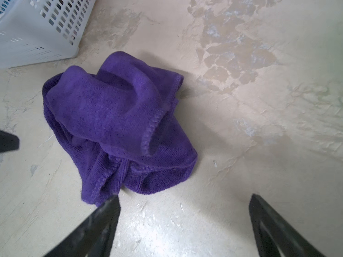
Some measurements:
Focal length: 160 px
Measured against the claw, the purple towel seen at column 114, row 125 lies left.
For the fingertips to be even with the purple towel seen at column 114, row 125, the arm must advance 1.7 inches.
